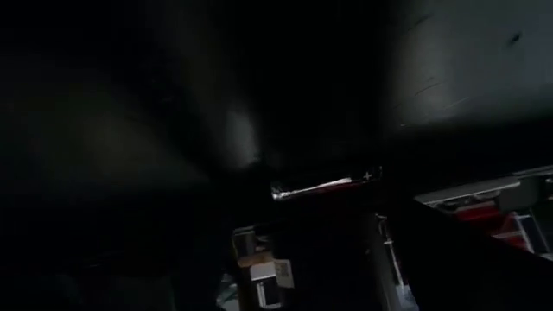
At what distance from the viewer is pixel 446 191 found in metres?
0.12

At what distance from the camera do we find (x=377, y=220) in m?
0.11

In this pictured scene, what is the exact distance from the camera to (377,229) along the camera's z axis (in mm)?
109

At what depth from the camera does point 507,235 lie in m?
2.97

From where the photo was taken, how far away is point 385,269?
0.11 metres

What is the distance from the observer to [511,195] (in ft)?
7.08
